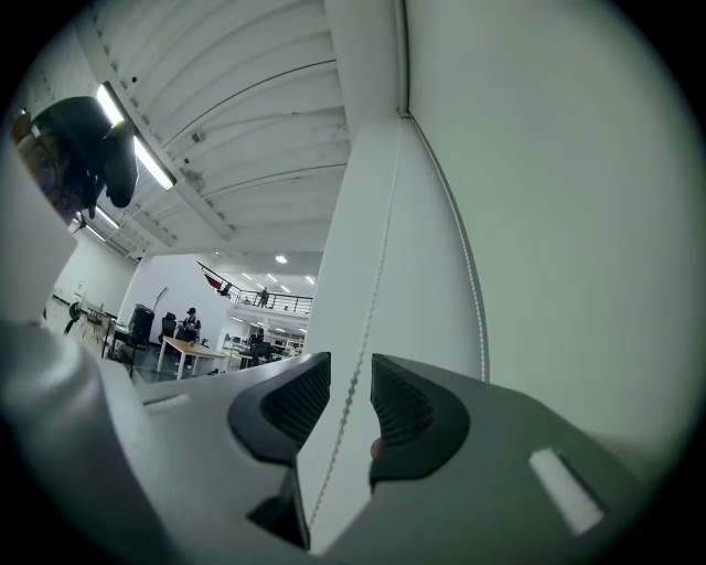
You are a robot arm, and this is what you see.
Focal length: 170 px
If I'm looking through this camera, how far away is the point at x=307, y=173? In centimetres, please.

~117.2 cm

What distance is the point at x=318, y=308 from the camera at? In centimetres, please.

~20.8 cm

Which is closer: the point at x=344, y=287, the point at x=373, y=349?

the point at x=373, y=349

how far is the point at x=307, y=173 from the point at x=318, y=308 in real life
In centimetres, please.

~132.9 cm

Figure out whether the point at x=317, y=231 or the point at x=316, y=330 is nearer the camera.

the point at x=316, y=330

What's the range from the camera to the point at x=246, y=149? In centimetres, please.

~95.9 cm

